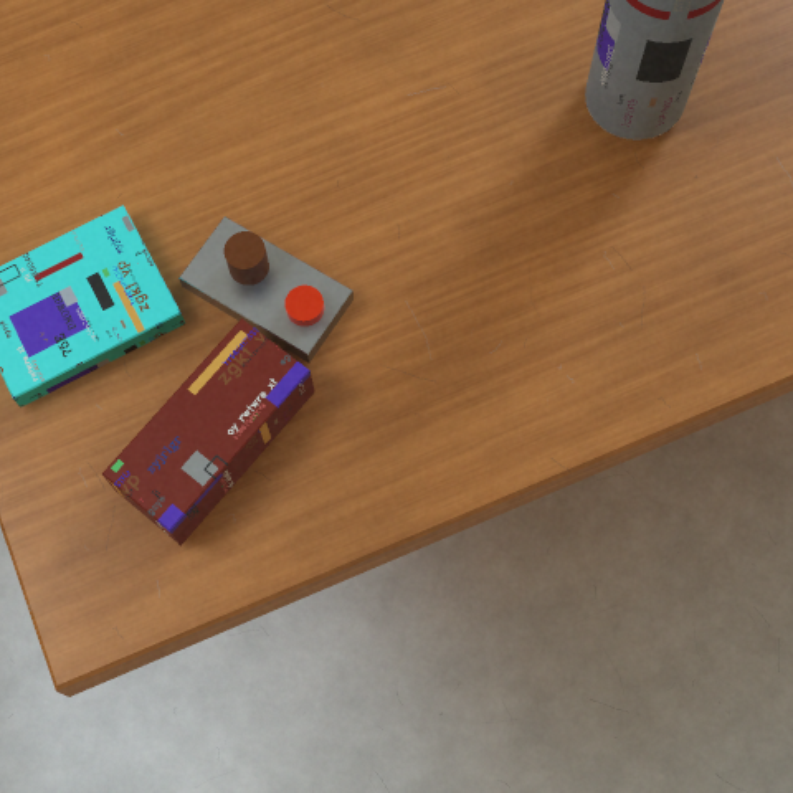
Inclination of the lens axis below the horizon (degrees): 71°
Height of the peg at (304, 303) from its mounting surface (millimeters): 7 millimetres
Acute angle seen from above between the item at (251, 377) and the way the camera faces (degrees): 41°
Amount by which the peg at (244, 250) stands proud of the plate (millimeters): 20 millimetres
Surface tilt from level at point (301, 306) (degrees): 0°
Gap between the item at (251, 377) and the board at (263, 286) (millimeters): 7 millimetres
